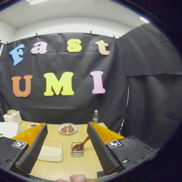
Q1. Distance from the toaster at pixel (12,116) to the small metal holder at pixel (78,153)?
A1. 27.9in

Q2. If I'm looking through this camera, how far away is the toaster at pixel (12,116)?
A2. 18.0in

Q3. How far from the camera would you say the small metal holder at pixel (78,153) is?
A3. 12.5in

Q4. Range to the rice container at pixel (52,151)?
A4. 13.0in

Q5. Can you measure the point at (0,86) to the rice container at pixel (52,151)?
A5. 41.3in

